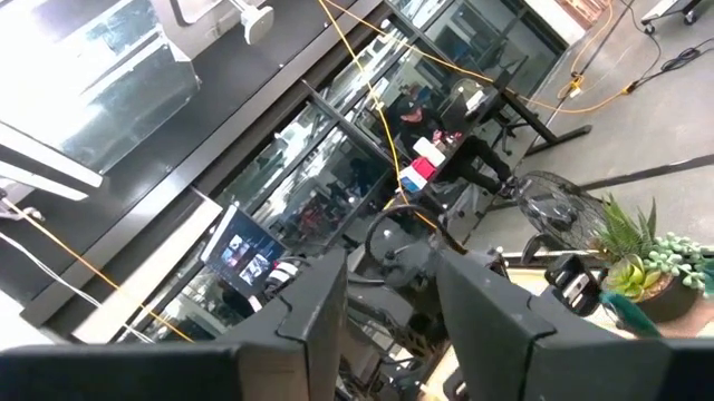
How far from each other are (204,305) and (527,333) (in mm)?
3734

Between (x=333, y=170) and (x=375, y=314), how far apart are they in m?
3.29

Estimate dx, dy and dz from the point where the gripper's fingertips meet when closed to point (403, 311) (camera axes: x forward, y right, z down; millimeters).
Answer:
(351, 39, 122)

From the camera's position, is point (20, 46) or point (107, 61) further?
point (107, 61)

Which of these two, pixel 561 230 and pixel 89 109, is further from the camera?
pixel 89 109

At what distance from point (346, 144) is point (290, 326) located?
3759 mm

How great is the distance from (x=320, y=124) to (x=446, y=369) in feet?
10.84

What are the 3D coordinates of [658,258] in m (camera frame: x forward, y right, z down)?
(0.414, 0.339, 0.067)

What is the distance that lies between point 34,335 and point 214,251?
257.1 centimetres

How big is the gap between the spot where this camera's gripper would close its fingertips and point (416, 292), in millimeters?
285

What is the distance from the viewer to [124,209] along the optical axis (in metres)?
3.16

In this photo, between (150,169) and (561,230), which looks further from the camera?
(150,169)

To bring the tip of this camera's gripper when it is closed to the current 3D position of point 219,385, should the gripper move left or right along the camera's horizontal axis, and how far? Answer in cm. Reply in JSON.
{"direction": "left", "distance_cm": 2.5}

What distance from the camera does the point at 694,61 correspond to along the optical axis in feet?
7.88

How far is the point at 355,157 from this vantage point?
3772 millimetres

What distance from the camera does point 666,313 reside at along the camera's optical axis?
416mm

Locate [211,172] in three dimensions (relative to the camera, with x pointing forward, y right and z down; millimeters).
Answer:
(3428, -1452, -272)

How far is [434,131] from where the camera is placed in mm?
2849

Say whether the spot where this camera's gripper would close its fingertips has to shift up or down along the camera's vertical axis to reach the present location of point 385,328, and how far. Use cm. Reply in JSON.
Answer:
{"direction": "down", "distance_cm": 14.9}

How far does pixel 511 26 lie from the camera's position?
182.30 inches

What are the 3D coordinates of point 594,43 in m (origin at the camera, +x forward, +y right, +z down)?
(4.219, 2.694, -1.844)

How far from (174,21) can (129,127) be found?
1.01m

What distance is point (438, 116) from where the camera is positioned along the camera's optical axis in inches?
117.65

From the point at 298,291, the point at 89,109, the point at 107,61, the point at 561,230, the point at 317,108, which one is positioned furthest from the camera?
the point at 317,108

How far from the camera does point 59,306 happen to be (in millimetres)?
2988

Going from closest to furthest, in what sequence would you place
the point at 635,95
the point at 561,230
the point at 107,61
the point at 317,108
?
1. the point at 561,230
2. the point at 107,61
3. the point at 635,95
4. the point at 317,108

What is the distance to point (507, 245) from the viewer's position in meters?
2.67
